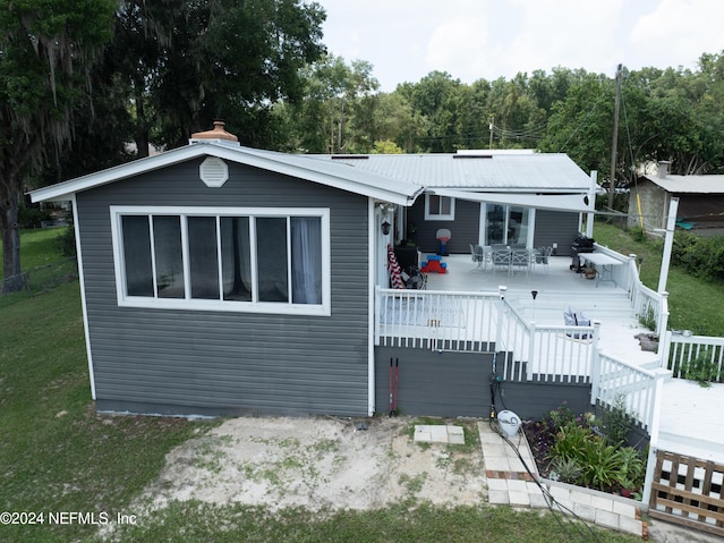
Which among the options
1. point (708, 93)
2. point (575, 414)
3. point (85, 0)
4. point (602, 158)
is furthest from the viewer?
point (708, 93)

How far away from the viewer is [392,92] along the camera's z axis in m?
59.3

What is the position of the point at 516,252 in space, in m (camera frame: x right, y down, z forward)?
(3.79, -0.48, 11.64)

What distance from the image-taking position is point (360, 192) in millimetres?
6090

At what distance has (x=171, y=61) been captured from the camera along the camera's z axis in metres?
18.5

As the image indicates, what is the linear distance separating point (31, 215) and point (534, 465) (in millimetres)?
37446

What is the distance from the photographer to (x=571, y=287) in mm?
10451

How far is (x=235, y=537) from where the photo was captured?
15.7 ft

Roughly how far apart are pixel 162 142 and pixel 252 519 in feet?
68.9

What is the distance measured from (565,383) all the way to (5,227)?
1773 centimetres

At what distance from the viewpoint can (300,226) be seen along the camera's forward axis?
21.4ft

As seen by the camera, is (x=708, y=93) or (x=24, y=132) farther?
(x=708, y=93)

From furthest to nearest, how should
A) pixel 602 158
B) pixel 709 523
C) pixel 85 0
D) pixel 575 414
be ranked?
pixel 602 158
pixel 85 0
pixel 575 414
pixel 709 523

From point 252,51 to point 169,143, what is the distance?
6533 millimetres

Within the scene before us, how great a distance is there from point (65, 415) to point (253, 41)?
14.7 m

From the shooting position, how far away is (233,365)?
23.1 ft

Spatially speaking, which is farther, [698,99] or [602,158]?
[698,99]

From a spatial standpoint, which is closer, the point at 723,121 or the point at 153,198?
the point at 153,198

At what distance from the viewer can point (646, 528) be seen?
15.6 feet

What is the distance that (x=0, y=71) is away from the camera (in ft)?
40.0

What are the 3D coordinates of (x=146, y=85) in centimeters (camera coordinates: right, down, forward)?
(-869, -751, 1907)

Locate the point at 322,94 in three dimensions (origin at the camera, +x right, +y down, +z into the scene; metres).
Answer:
(-3.41, -15.22, 40.65)

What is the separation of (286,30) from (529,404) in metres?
17.4
